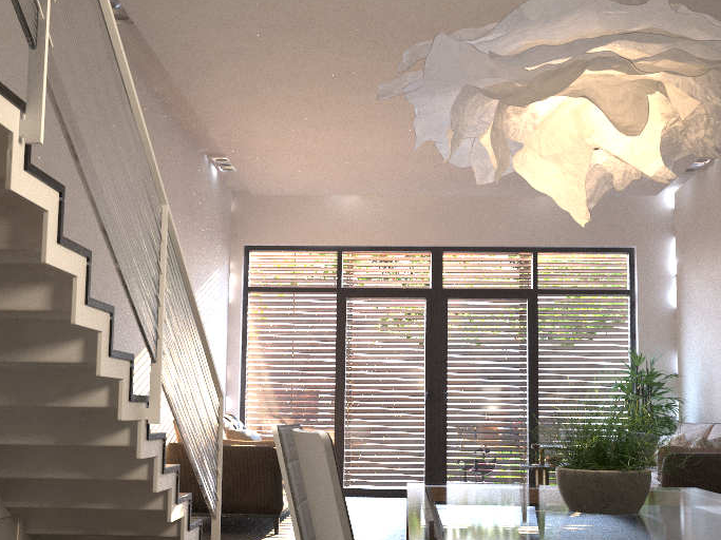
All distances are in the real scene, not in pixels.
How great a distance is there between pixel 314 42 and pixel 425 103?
4.03 m

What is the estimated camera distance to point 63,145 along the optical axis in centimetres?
564

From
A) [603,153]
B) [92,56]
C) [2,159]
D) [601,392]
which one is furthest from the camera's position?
[601,392]

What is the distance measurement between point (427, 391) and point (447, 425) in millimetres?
449

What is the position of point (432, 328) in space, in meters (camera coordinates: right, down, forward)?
(0.83, 0.68, 10.84)

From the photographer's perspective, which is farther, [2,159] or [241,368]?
[241,368]

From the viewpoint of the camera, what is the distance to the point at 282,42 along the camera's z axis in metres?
6.35

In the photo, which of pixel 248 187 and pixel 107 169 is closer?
pixel 107 169

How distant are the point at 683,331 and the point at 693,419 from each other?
1.00 meters

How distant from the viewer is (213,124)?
816 centimetres

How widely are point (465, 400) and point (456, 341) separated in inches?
27.3

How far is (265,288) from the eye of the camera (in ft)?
36.1

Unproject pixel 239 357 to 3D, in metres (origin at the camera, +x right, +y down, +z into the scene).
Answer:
(-1.41, 1.01, 10.79)

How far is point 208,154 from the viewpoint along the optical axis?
953 cm

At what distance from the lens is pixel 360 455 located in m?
10.7

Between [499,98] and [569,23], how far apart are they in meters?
0.31

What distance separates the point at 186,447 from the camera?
187 inches

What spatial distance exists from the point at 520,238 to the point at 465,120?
28.1 ft

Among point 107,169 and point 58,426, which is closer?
point 107,169

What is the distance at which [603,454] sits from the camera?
2.34 metres

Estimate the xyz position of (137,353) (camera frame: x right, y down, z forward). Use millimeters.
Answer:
(-1713, 647, 7161)

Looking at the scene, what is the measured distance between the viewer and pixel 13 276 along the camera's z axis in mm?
3359

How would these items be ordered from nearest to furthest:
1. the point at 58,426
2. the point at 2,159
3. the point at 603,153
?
the point at 603,153
the point at 2,159
the point at 58,426
